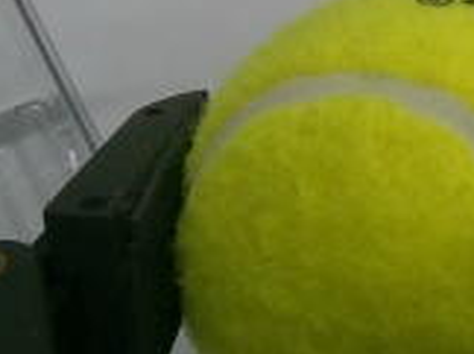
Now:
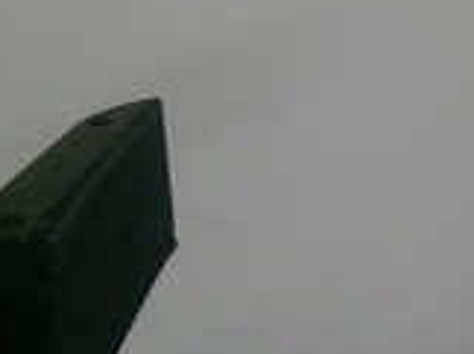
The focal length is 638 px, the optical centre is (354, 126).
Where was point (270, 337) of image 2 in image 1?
out of view
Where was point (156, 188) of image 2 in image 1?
on the gripper
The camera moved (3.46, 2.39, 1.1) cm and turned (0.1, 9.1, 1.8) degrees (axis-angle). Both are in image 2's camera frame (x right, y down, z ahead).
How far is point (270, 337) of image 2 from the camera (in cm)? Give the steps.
Match in image 1: out of view, so can't triangulate
Depth ≈ 21.2 cm
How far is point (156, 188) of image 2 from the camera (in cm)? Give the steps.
Match in image 1: it moves with the camera, so can't triangulate
Depth ≈ 9.6 cm
